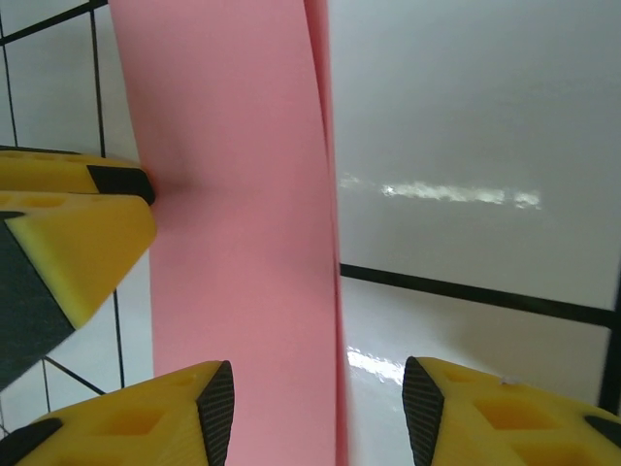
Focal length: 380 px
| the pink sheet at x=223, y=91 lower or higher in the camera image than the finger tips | higher |
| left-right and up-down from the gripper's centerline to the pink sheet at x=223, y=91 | 3.3 cm left, 5.8 cm up |
